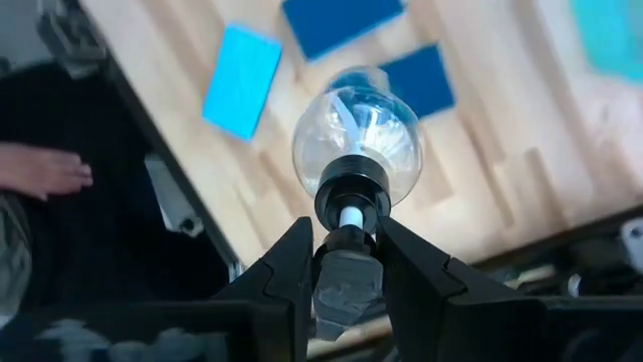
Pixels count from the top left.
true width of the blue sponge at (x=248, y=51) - 6 cm
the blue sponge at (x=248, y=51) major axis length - 11 cm
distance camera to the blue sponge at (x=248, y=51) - 35 cm
